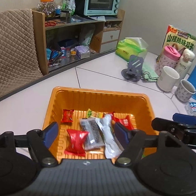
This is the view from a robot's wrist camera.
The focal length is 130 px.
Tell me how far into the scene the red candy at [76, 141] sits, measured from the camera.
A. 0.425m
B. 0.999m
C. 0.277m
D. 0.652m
C
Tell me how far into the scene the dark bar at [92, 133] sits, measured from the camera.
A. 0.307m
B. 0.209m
A
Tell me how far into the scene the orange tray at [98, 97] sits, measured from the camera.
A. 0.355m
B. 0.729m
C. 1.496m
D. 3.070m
A
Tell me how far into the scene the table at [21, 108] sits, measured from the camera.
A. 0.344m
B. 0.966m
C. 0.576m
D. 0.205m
A
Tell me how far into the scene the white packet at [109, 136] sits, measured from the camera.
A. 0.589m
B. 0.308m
B
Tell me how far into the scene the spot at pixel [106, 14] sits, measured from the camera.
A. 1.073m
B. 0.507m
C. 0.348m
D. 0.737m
A
